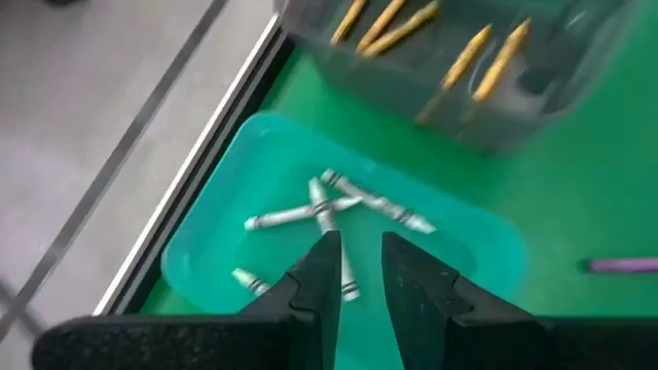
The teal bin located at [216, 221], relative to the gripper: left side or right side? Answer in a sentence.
Aligning the TCP with the teal bin located at [216, 221] requires a shift to the left.
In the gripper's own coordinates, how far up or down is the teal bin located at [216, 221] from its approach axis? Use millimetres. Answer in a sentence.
The up/down move of the end effector in its own frame that lines it up with the teal bin located at [216, 221] is 53 mm down.
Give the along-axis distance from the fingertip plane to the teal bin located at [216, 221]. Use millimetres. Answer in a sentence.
For the fingertips to be even with the teal bin located at [216, 221], the arm must advance 129 mm.
